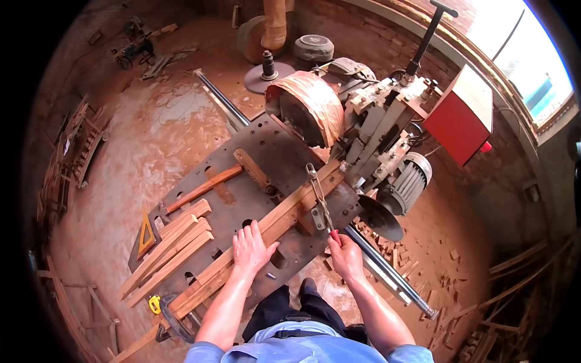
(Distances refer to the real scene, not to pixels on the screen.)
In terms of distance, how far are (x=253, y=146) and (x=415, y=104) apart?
53.4cm

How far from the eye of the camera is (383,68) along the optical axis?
1376mm

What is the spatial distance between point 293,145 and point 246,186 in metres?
0.21

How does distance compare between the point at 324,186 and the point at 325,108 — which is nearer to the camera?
the point at 325,108

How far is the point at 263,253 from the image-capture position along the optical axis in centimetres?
47.1

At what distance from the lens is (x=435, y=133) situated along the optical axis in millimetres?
329

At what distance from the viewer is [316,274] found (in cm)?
122.4

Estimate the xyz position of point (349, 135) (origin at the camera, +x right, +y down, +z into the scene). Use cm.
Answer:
(14.8, -17.0, 59.9)

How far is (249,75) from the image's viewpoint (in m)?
0.70

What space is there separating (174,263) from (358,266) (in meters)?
0.56

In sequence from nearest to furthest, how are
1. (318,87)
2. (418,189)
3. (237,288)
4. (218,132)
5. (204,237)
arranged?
(237,288) < (318,87) < (204,237) < (418,189) < (218,132)

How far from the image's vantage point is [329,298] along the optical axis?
1.14 m

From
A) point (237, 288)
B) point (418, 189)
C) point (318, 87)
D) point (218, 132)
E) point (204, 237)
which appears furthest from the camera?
point (218, 132)

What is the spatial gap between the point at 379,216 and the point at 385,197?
0.253 feet

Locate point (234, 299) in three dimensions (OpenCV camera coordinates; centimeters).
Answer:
(-16.7, 26.7, 35.6)

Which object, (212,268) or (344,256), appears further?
(212,268)

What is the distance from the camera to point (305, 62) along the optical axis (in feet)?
2.61

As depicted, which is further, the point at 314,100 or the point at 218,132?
the point at 218,132

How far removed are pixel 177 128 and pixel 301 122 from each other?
1.70 m

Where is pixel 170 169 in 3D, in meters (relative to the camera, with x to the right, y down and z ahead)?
(-1.246, -0.150, 1.387)

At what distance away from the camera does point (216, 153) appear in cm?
62.5

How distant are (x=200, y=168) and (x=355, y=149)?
0.59 metres

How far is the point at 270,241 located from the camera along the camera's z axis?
1.637 ft
